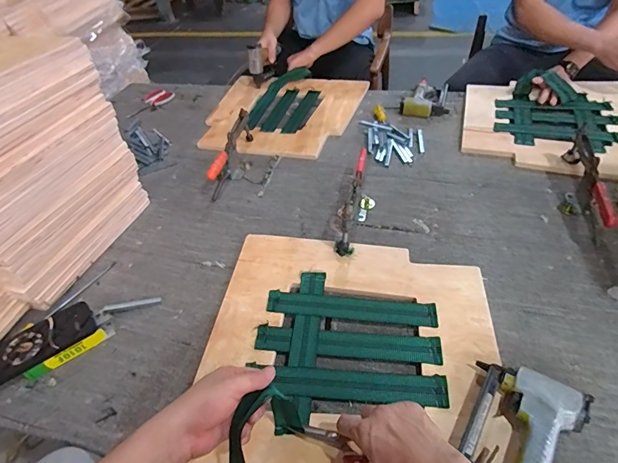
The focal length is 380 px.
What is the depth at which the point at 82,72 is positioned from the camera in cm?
73.9

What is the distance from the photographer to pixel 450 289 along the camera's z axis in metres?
0.69

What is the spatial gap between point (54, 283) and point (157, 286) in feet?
0.64

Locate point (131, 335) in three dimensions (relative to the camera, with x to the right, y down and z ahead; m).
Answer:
(-0.321, 0.188, 0.695)

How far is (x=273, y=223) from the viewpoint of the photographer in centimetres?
88.1

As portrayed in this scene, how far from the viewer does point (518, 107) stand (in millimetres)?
1120

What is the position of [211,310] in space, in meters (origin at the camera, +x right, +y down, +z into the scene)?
(-0.183, 0.148, 0.721)

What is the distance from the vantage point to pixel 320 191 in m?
0.95

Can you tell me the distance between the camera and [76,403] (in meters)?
0.61

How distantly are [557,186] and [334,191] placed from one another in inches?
20.31

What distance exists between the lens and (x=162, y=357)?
2.166ft

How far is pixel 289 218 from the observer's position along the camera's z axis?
0.89 meters

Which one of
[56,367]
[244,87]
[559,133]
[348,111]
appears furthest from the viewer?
[244,87]

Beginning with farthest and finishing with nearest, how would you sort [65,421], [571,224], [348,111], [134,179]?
1. [348,111]
2. [134,179]
3. [571,224]
4. [65,421]

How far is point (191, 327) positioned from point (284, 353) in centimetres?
18.7

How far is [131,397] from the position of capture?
0.61 metres

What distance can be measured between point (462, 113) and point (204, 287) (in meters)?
0.88

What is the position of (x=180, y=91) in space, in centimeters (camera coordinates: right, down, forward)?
(-47.9, -52.5, 143.7)

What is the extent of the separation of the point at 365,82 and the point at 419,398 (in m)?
1.07

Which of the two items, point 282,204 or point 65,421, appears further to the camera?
point 282,204

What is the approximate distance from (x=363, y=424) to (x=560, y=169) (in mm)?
803

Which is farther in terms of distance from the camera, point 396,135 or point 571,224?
point 396,135
